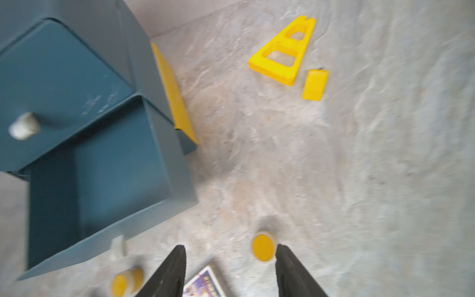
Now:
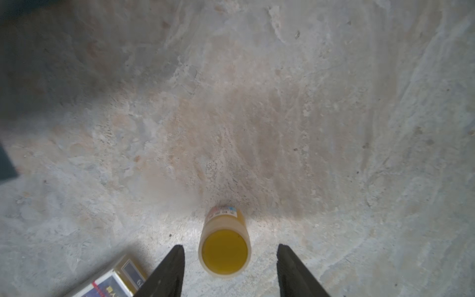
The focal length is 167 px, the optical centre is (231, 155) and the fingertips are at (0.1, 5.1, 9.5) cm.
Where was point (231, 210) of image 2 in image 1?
[266, 232]
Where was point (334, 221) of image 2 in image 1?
[334, 239]
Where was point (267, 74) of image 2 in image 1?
[276, 162]
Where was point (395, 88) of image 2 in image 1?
[346, 158]
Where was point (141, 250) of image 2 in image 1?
[219, 261]
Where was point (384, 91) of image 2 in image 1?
[340, 161]
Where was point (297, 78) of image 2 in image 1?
[290, 161]
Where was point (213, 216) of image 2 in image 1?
[256, 235]
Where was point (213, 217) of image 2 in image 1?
[256, 233]
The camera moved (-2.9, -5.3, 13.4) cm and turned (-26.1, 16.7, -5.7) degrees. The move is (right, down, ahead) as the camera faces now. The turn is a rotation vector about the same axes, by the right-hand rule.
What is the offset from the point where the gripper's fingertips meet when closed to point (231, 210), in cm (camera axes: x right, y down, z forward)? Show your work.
Same point in image 1: (266, 232)
Lens distortion: small, but non-square pixels can throw off triangulation
Estimated depth ~ 12.5 cm
Right of the camera ~ 0.1 cm
Down from the camera ~ 3.8 cm
From the fingertips = (right, down, depth) - fingertips = (0.1, 3.8, 12.5) - (0.1, 5.1, 9.5) = (0.0, -1.3, 3.0) cm
Between the fingers? no
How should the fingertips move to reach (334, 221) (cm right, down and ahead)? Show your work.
Same point in image 1: (334, 239)
Lens distortion: small
With the camera's turn undone = (334, 239) rotated by (26.1, -16.7, 5.7) degrees = (265, 158)
Parallax in x = 265 - 334 = -69 px
Pixels from centre = 265 - 231 = 34 px
Depth = (focal length * move right - pixels from centre * move ahead) / parallax = (167 * (-2.9) - 34 * 13.4) / (-69) = (-484.3 - 455.6) / (-69) = -939.9 / (-69) = 13.6 cm
Right of the camera ~ 8.5 cm
Down from the camera ~ 5.0 cm
From the fingertips = (right, down, depth) - fingertips = (8.5, 5.0, 13.6) - (0.1, 5.1, 9.5) = (8.4, -0.1, 4.1) cm
Between the fingers? no
